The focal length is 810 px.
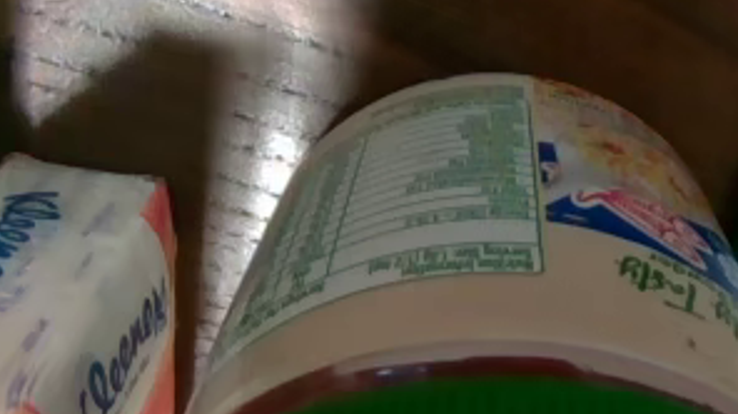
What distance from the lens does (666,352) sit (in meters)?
0.064

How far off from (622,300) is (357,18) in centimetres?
5.7

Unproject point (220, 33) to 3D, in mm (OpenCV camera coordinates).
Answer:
(-20, -23, 112)

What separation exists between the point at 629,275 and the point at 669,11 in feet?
0.153

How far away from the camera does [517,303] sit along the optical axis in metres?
0.066

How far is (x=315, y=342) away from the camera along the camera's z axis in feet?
0.230

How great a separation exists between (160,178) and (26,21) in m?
0.028

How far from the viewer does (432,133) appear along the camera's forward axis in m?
0.094

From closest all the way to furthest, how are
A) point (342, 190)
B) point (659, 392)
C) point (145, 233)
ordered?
point (659, 392)
point (342, 190)
point (145, 233)

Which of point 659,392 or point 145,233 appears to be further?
point 145,233

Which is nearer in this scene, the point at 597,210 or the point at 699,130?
the point at 597,210

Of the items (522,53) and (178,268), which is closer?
(522,53)

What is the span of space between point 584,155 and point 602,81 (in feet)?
0.079

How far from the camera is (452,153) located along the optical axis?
8.8cm

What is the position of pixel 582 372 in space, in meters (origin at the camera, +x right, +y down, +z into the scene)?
(0.016, 0.013, 0.061)

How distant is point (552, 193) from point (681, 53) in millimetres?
39

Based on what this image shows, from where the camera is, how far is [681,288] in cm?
7.2

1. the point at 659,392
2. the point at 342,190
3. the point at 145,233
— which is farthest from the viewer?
the point at 145,233

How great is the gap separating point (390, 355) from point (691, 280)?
0.031m

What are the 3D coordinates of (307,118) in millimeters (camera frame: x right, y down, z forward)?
(-8, -13, 117)

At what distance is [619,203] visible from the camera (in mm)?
81

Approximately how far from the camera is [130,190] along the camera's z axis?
121 mm

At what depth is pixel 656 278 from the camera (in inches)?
2.83
